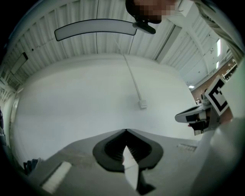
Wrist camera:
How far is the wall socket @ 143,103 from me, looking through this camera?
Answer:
0.590 m
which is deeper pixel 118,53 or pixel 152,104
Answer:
pixel 118,53
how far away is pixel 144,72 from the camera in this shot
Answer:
0.908 m
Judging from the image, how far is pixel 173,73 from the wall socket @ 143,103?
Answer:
1.597 m
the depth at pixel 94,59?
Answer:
0.839 m
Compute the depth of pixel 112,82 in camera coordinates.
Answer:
0.686 m
